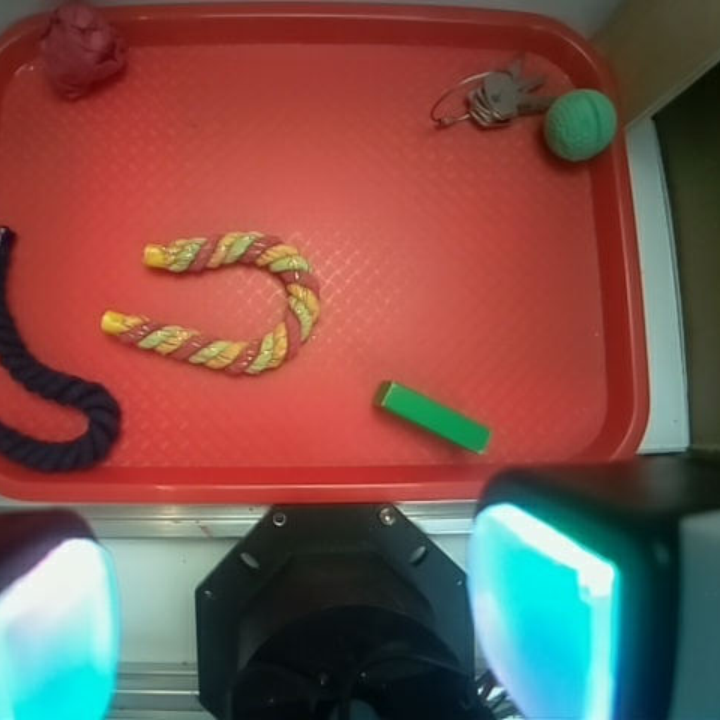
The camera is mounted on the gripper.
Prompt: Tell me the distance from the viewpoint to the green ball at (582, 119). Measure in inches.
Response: About 11 inches from the camera.

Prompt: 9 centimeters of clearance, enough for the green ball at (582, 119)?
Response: Yes

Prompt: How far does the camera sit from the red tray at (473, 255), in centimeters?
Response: Close to 30 centimeters.

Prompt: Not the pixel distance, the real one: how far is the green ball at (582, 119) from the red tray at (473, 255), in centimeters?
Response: Close to 10 centimeters.

